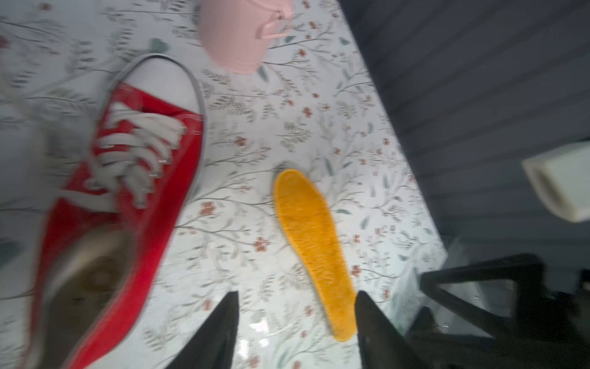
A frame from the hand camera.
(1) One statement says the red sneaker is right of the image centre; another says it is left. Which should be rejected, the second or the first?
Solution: the first
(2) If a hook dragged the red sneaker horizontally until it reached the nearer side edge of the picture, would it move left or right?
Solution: left
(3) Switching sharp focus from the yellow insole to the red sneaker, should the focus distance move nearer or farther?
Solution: nearer
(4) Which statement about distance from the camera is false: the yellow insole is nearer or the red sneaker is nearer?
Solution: the yellow insole is nearer
